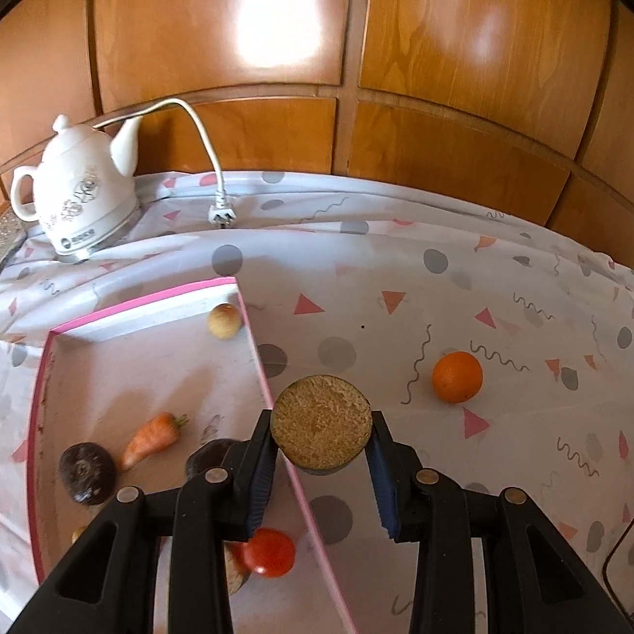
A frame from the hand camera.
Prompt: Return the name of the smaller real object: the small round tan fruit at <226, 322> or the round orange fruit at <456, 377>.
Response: small round tan fruit

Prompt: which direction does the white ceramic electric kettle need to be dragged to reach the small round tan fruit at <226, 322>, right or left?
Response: right

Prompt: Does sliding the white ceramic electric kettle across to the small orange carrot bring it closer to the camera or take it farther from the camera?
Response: closer

